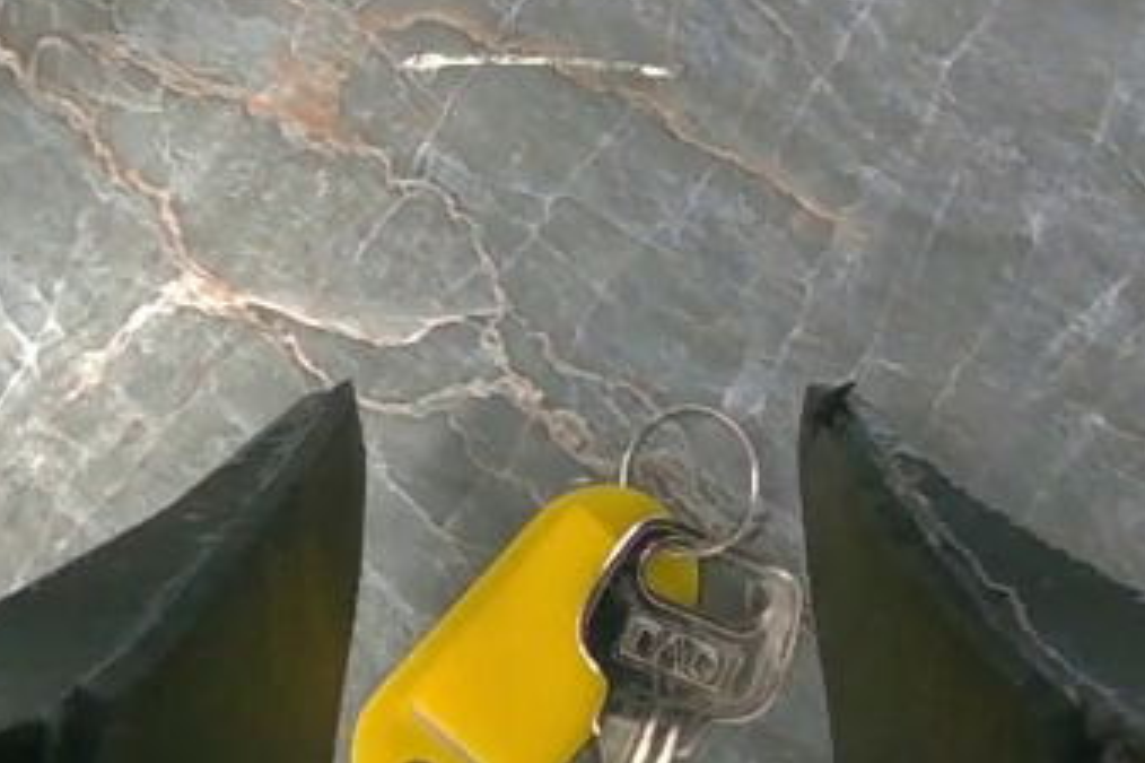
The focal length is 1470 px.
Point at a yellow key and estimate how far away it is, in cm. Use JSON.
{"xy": [479, 724], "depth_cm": 16.6}
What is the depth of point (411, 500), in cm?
17.6
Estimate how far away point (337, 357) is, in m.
0.178
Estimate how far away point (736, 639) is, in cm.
17.2
